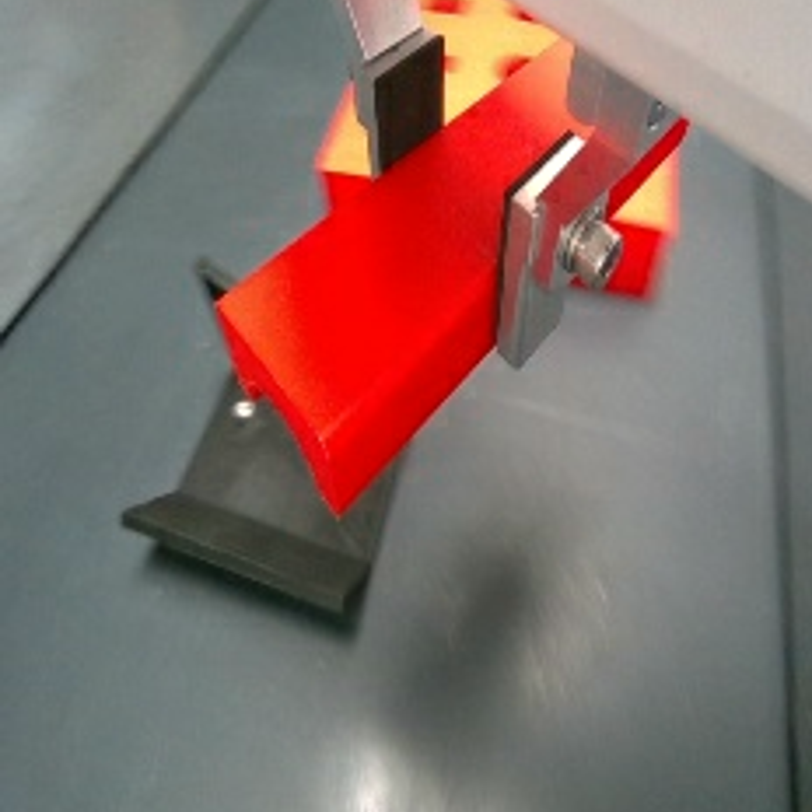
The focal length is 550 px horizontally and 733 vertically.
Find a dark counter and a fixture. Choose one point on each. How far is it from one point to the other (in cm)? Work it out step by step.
Dark counter: at (666, 677), depth ≈ 26.1 cm
Fixture: at (253, 516), depth ≈ 30.0 cm
Difference across the image ≈ 21.7 cm
Depth difference = 30.0 - 26.1 = 3.9 cm
Straight-line distance = √(difference across the image² + depth difference²) = √(21.7² + 3.9²) = 22.0 cm
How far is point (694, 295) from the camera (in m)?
0.371
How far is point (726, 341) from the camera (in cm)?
35.2
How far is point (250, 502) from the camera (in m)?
0.304
